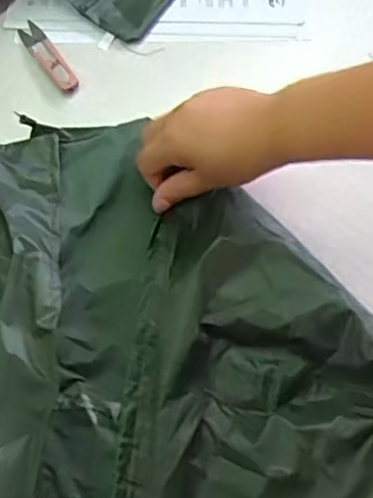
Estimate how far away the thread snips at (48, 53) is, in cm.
56.2
